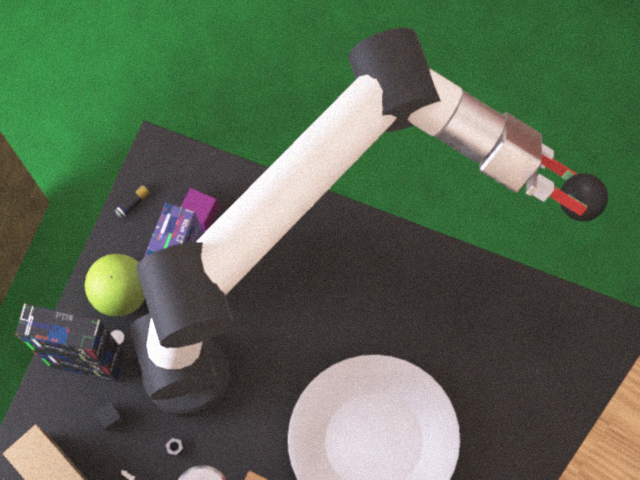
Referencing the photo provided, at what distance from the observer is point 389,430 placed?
84.19 inches

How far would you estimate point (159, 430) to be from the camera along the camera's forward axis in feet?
7.085

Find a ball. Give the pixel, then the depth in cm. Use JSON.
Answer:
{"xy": [586, 195], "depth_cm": 196.1}

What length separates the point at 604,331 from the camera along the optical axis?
7.093 ft

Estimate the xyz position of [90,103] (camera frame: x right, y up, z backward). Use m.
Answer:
(-0.421, 0.250, -3.124)

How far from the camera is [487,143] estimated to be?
6.338ft

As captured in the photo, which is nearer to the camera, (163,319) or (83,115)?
(163,319)

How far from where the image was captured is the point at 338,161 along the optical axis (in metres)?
1.878

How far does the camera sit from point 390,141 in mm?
3069

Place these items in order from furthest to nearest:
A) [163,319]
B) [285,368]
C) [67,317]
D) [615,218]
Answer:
[615,218], [285,368], [67,317], [163,319]

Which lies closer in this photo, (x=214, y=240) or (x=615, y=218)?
(x=214, y=240)

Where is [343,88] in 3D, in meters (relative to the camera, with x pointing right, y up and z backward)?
(0.043, 0.276, -3.103)

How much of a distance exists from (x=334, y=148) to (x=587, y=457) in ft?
1.474

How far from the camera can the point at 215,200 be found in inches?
86.71

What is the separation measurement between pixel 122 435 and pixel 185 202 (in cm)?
30.9

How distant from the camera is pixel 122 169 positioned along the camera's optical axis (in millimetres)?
2262

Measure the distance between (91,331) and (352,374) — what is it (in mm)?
347

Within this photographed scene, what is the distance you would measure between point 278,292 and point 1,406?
0.948 metres

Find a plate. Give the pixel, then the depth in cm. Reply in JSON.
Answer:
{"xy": [373, 424], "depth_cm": 214.2}
